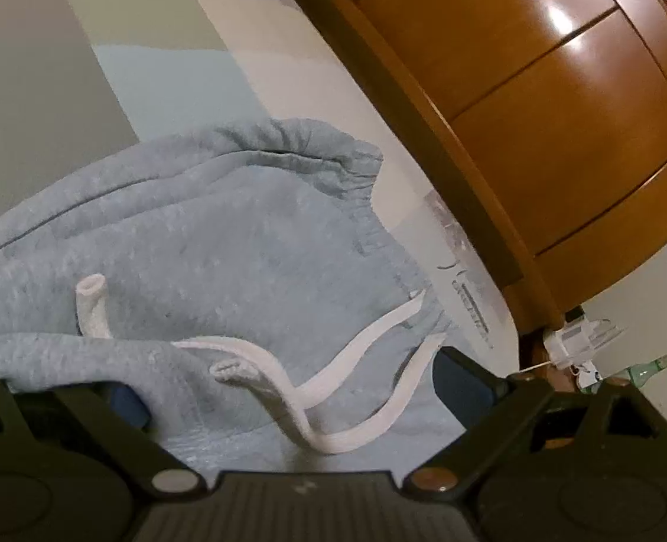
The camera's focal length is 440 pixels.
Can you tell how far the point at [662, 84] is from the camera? ~53.2 centimeters
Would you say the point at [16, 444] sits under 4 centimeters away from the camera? No
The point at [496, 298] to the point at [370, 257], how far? ~38.2 centimeters
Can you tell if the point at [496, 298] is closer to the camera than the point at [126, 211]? No
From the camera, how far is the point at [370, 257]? ~35.2 centimeters
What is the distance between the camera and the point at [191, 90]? ~30.8 centimeters
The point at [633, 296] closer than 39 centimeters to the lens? No
